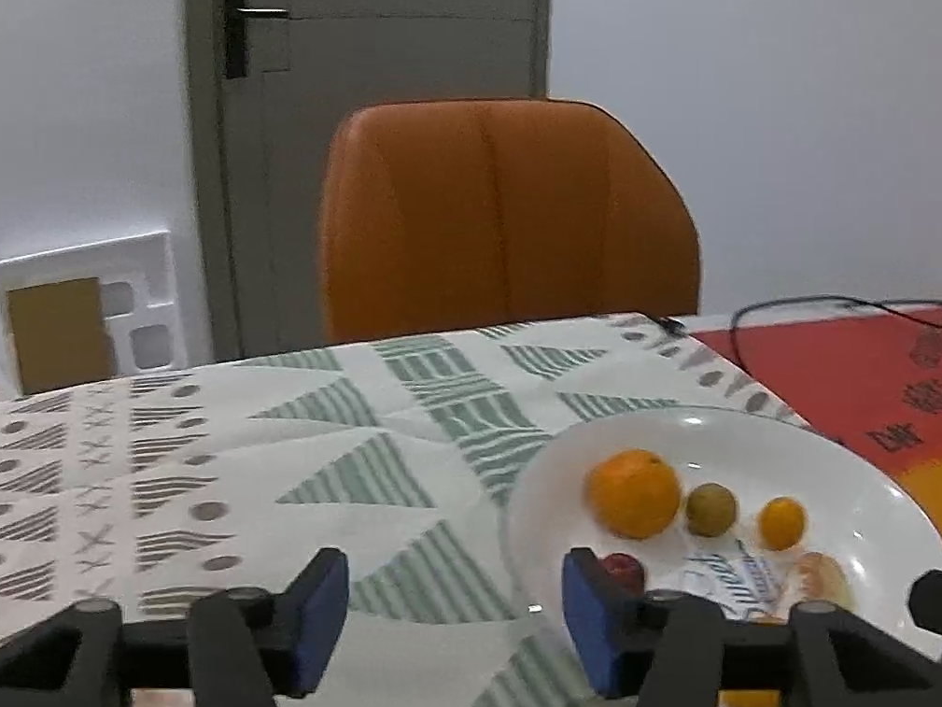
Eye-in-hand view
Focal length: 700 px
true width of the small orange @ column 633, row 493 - 4.2 cm
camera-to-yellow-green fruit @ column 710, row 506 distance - 31.2 cm
